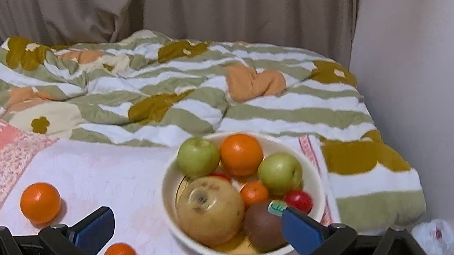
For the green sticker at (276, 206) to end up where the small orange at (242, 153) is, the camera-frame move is 0.026 m to the left, 0.053 m up and 0.066 m forward.
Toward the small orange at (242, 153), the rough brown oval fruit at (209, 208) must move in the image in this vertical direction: up.
